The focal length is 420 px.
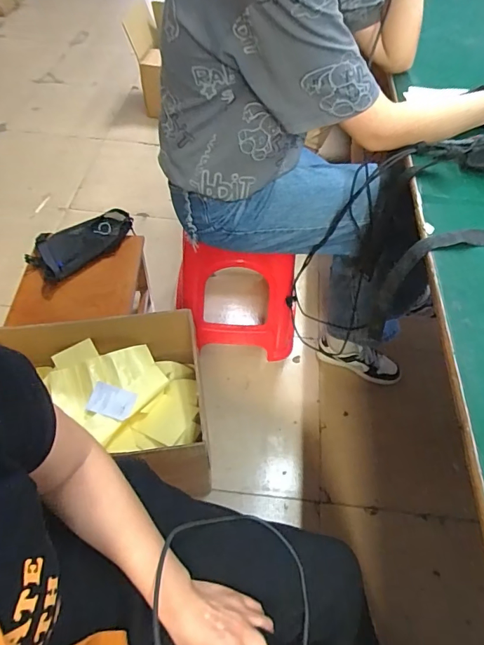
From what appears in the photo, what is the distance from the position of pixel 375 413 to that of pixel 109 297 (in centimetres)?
83.0

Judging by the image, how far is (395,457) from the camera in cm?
118.3

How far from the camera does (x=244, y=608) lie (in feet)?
1.594

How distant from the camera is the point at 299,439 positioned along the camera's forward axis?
1233mm

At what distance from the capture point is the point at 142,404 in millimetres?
1012

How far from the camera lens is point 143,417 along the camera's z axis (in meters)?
0.995

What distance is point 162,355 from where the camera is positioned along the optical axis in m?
1.150

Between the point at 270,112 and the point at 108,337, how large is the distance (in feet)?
2.061

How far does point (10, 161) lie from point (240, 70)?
1.697 meters

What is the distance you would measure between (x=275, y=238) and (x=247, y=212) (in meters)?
0.082

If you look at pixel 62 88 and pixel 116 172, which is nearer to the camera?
pixel 116 172

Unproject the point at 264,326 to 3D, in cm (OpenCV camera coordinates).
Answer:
(6.7, 1.1, 125.3)

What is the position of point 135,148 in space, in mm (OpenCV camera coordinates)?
(-502, -820, 2006)

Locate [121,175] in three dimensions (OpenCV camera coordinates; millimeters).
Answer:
(-539, -654, 1892)

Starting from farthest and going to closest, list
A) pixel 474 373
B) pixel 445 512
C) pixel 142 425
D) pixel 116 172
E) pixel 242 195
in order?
pixel 116 172 → pixel 445 512 → pixel 142 425 → pixel 242 195 → pixel 474 373

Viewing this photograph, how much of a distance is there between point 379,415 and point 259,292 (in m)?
0.590

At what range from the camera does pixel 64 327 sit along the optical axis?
0.973 m

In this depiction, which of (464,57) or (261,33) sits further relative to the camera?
(464,57)

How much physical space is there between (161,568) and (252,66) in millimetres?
679

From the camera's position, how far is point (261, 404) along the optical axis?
129.4 cm

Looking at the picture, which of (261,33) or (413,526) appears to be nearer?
(261,33)

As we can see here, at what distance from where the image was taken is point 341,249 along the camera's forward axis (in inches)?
36.93

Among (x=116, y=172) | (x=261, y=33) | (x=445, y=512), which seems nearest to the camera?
(x=261, y=33)
